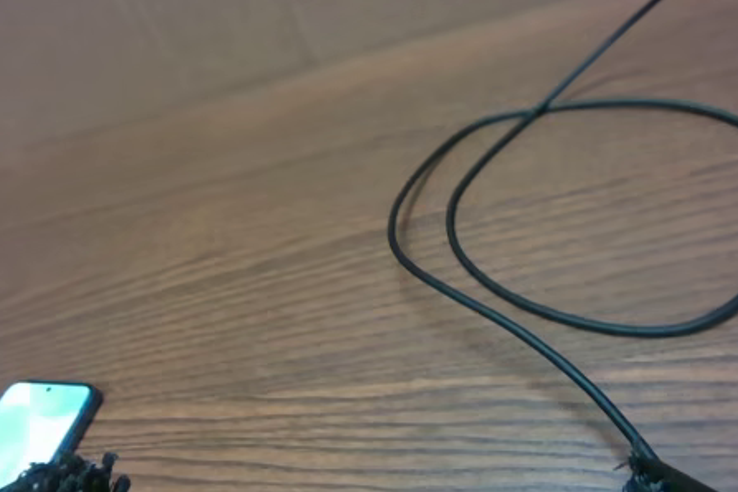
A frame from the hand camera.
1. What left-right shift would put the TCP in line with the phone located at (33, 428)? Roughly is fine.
The lateral shift required before the jaws line up with the phone located at (33, 428) is 192mm to the left.
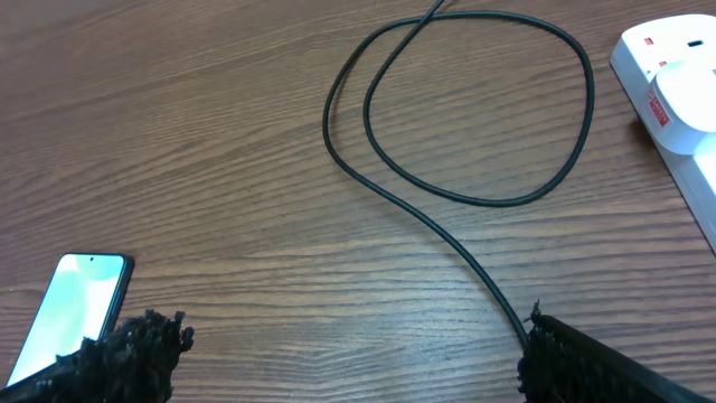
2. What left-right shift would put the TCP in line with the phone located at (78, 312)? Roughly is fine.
The lateral shift required before the jaws line up with the phone located at (78, 312) is 221mm to the left.
